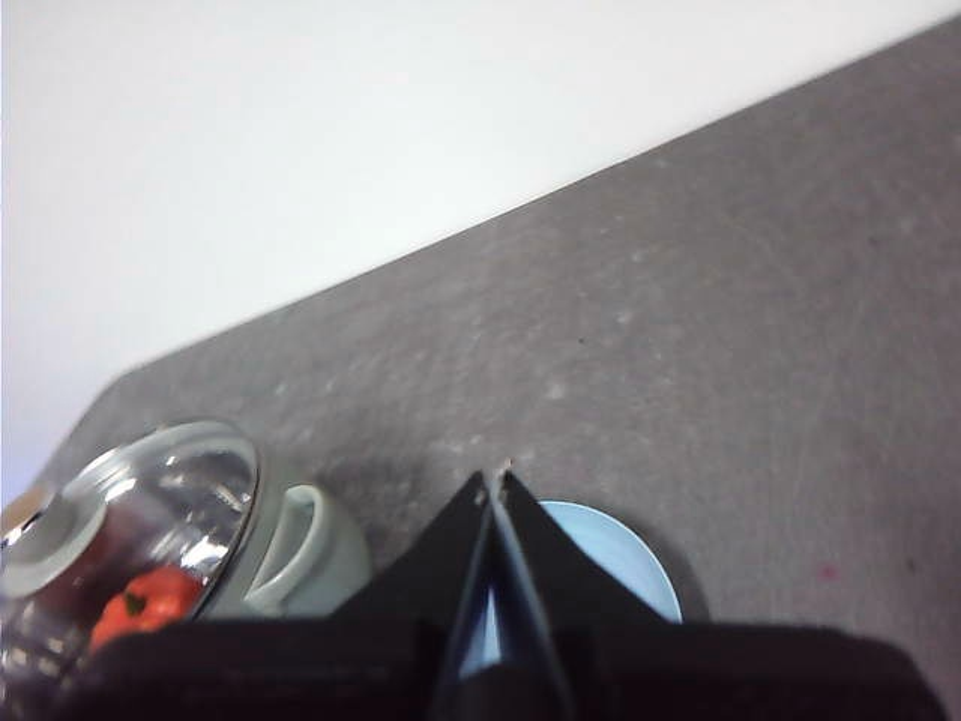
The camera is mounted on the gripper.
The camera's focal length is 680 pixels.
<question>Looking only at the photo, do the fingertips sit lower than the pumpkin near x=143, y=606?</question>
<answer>no</answer>
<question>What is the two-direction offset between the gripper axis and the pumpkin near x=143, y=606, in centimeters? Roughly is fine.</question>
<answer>left: 21 cm, down: 22 cm</answer>
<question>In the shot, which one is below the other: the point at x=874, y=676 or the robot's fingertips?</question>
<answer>the point at x=874, y=676</answer>
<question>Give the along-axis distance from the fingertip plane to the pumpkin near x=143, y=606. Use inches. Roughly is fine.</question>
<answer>9 in</answer>
